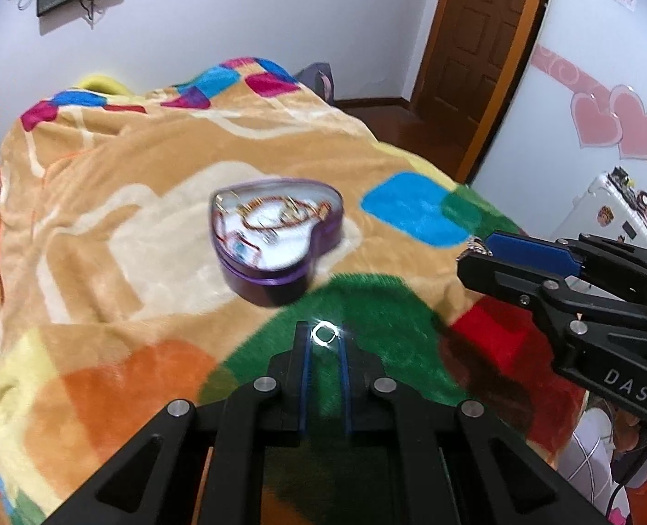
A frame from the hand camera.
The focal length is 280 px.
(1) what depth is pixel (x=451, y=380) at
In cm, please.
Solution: around 15 centimetres
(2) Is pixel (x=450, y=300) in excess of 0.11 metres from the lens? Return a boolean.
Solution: true
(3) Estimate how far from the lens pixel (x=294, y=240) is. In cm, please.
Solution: around 17 centimetres
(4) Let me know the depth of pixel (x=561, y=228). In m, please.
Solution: around 0.60 metres
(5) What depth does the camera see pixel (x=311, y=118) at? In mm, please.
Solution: around 525 millimetres
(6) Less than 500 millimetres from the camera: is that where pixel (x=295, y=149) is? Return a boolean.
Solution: true
